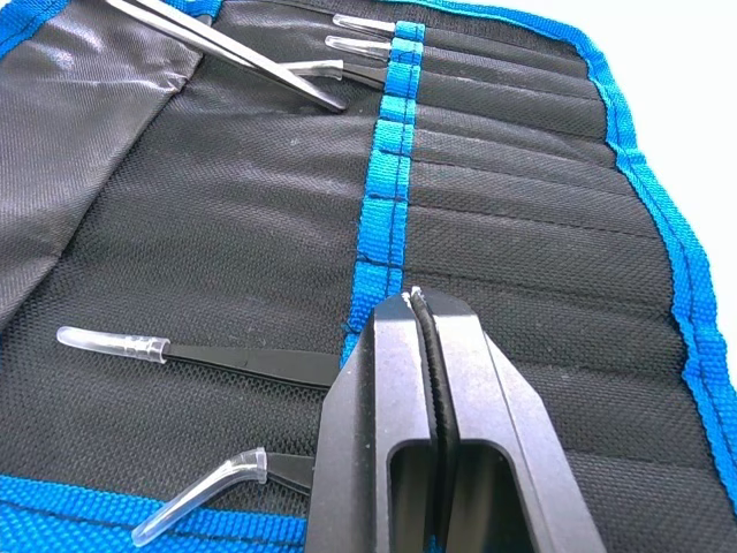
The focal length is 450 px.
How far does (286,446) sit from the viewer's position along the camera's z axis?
0.095 m

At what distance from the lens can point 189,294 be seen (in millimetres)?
112

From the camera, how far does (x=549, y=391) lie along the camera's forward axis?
106 mm

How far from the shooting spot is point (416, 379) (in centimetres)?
6.6

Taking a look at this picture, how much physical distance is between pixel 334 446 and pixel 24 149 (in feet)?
0.437

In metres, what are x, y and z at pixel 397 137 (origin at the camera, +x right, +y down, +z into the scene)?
(0.010, -0.046, 0.154)

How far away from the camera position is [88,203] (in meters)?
0.127

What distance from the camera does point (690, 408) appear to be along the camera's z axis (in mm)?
104

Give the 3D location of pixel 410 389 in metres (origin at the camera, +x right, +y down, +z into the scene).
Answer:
(0.006, 0.017, 0.065)

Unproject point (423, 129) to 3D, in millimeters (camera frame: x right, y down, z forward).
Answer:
(20, -50, 160)

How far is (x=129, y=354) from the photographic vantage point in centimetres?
10.4

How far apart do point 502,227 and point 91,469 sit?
0.116 m

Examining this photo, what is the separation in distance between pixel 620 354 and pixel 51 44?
0.207 meters

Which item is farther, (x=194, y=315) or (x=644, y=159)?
(x=644, y=159)

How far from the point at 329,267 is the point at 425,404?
0.064m

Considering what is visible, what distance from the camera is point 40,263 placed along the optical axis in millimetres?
113

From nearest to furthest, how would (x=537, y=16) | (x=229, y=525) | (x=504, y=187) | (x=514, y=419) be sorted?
(x=514, y=419) → (x=229, y=525) → (x=504, y=187) → (x=537, y=16)

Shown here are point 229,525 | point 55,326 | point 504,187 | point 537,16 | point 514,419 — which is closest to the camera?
point 514,419

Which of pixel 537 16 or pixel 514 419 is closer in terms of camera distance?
pixel 514 419

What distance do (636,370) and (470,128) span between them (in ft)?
0.322

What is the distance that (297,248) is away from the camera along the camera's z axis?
0.402ft

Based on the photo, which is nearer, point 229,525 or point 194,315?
point 229,525

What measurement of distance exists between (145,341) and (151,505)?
0.036 m
